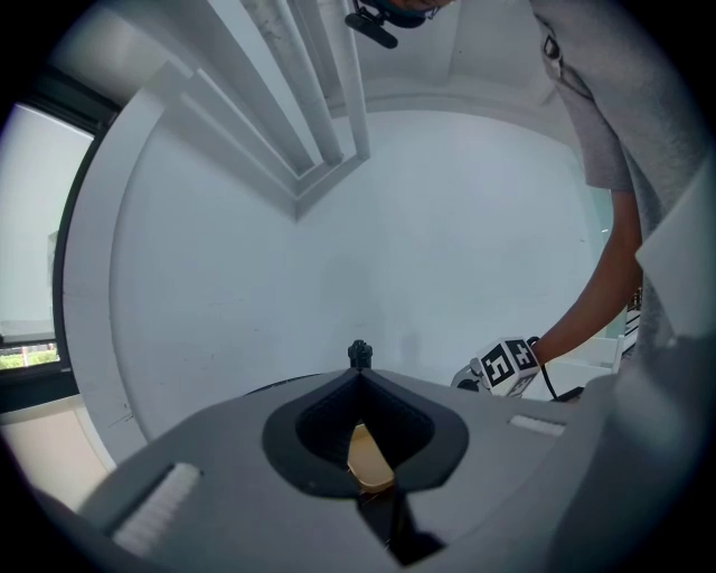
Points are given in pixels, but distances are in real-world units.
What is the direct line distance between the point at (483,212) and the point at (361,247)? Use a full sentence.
The straight-line distance between the point at (483,212) and the point at (361,247) is 31.6 inches.
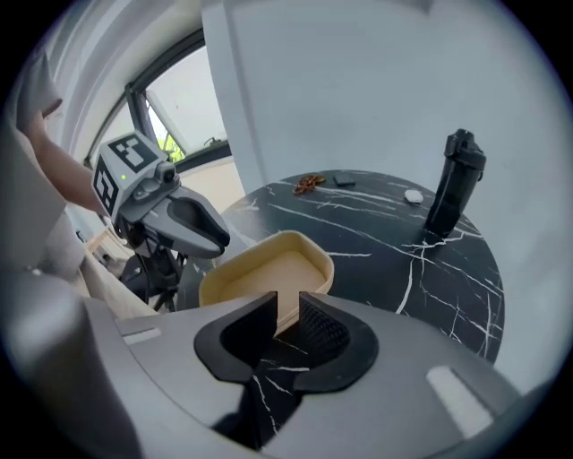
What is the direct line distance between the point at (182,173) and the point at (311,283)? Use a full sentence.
The straight-line distance between the point at (182,173) and the point at (311,283) is 53.6 inches.
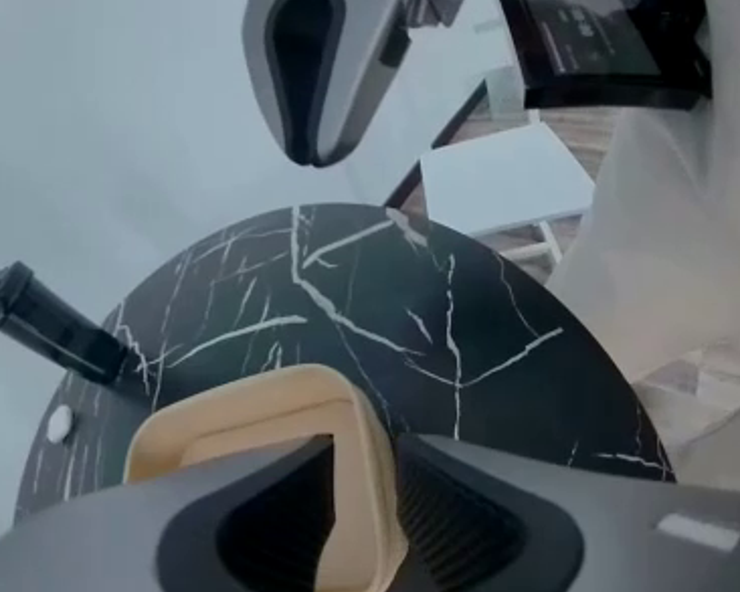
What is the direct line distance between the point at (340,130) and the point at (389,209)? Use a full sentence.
The straight-line distance between the point at (340,130) and the point at (389,209) is 7.1 inches.
